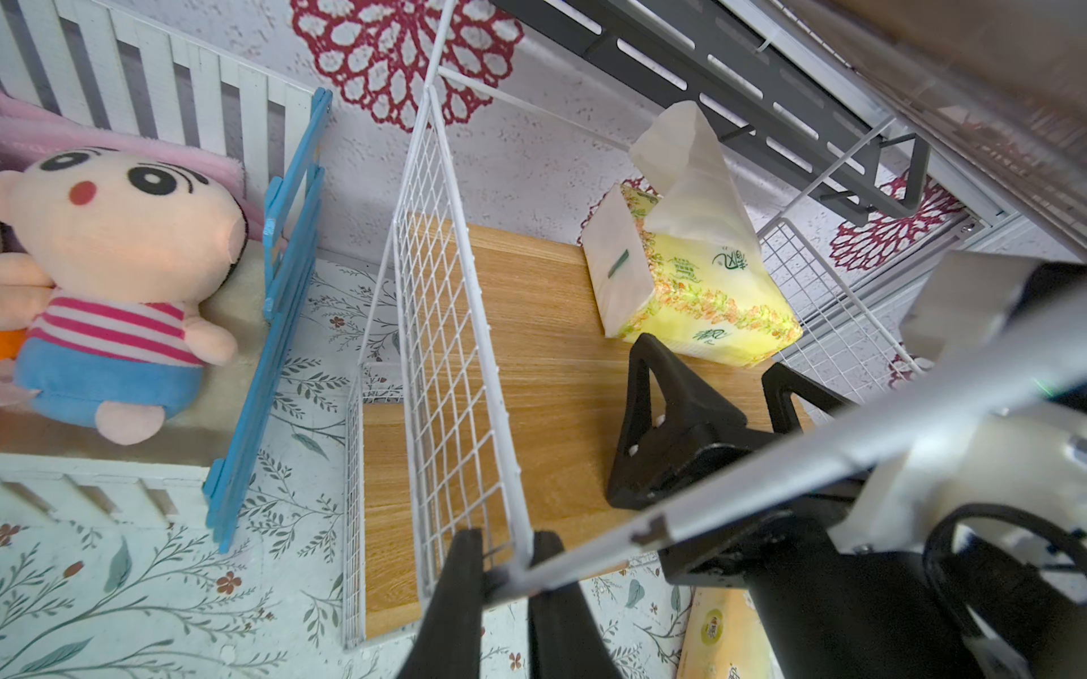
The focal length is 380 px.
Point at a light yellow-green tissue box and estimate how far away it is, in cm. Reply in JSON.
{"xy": [696, 293], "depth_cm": 21.1}
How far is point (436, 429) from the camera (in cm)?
15.5
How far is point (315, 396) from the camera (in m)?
0.388
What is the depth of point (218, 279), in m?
0.275
